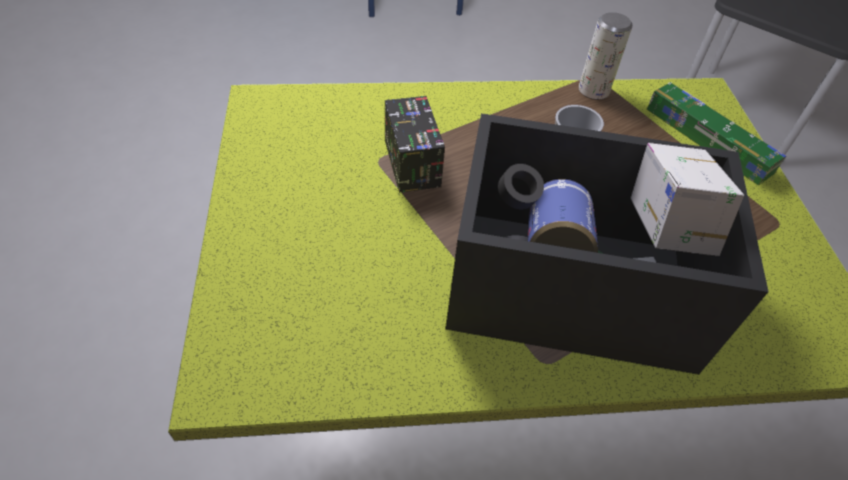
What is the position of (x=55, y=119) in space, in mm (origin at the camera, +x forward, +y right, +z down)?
(2133, -1275, -417)

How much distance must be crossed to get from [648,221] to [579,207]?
7.7 centimetres

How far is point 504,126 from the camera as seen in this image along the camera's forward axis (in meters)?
0.728

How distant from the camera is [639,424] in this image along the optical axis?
1.524 m

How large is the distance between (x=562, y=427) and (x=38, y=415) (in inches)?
49.58

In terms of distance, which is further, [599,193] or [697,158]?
[599,193]

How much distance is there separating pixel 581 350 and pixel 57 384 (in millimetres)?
1369

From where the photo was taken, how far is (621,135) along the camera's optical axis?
2.366ft

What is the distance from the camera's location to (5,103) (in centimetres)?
217.4

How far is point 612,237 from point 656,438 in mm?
881

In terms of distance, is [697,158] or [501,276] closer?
[501,276]

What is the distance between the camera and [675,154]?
68.7 centimetres

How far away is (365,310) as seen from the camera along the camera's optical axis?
753 millimetres

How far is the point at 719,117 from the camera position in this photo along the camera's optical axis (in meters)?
0.961

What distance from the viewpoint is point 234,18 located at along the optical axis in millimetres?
2580

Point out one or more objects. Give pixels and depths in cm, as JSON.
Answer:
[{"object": "box", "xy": [413, 143], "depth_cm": 83.1}]

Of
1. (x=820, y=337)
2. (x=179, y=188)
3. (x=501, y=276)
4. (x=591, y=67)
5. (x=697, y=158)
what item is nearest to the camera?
(x=501, y=276)

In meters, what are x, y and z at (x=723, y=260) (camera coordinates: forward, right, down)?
(0.670, 0.326, 0.022)
